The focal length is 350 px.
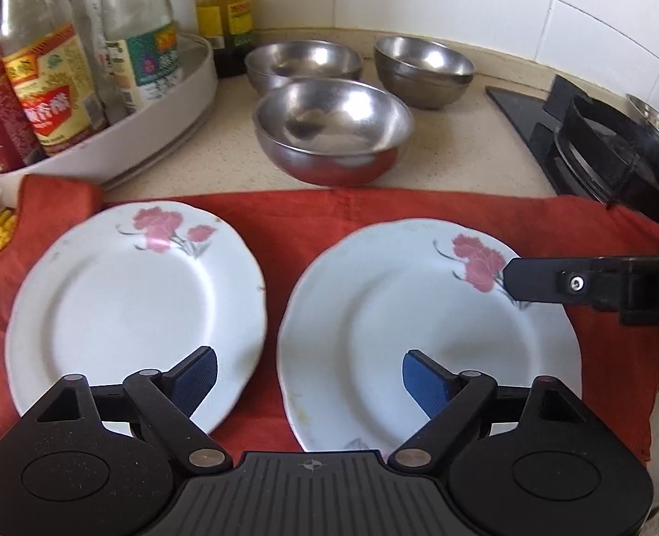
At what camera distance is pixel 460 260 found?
0.690ft

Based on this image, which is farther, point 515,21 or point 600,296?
point 515,21

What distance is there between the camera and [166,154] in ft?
0.913

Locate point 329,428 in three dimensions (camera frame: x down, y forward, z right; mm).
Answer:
(72, 145, 1)

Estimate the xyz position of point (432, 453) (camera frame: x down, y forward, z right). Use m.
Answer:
(0.037, 0.061, 0.021)

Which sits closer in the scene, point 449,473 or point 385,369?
point 449,473

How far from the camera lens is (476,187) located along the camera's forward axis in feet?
0.900

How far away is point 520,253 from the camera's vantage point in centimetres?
22.8

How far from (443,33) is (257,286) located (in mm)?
454

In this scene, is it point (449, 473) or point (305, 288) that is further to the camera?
point (305, 288)

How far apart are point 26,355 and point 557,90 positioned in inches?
22.21

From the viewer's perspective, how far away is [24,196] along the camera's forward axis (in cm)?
19.1

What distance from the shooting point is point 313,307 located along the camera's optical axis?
0.181 metres

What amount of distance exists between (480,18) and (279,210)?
42.9cm

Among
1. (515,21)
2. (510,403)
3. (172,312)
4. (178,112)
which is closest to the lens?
(510,403)

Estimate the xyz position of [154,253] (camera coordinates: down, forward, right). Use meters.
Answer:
(-0.009, 0.206, -0.113)

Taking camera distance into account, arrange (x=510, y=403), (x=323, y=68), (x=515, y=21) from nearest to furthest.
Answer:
(x=510, y=403) → (x=323, y=68) → (x=515, y=21)

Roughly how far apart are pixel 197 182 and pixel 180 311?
12.4 centimetres

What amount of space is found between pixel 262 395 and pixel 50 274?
0.168m

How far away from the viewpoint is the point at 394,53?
33.5 centimetres

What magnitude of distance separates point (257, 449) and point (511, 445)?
126mm

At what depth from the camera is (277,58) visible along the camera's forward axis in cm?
31.6

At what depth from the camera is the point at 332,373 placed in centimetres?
16.3
